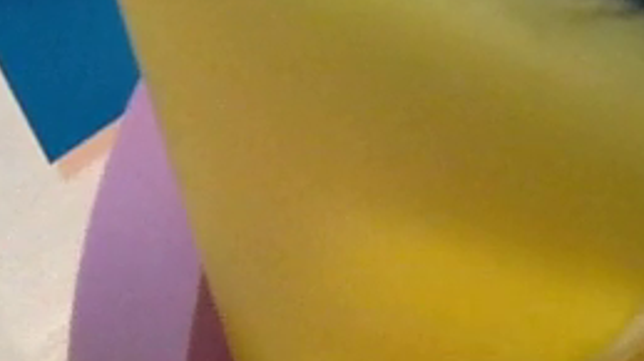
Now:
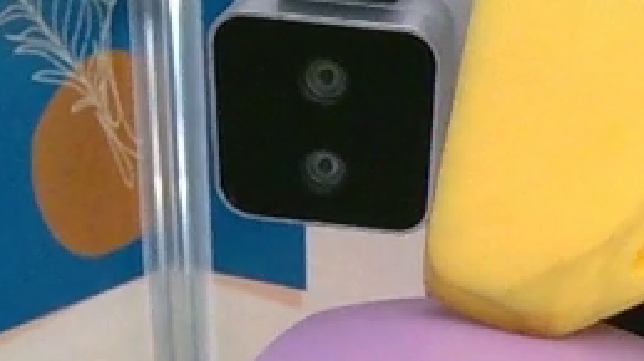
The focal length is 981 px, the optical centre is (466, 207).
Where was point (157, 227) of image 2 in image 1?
out of view
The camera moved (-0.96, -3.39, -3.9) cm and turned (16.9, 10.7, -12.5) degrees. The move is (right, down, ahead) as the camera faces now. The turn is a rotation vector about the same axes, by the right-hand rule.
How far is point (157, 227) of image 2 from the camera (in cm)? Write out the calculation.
Match in image 1: out of view, so can't triangulate
Depth ≈ 82.0 cm
